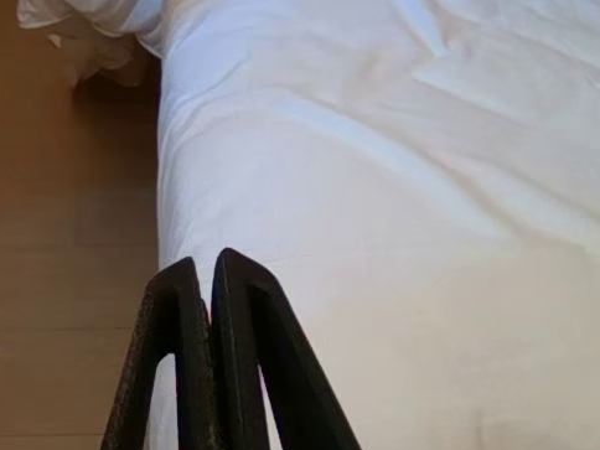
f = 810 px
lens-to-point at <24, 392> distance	1.076 meters
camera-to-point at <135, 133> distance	1.613 meters
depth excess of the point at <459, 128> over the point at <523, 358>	0.155 meters
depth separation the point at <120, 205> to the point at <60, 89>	0.295 meters
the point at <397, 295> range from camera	0.434 meters
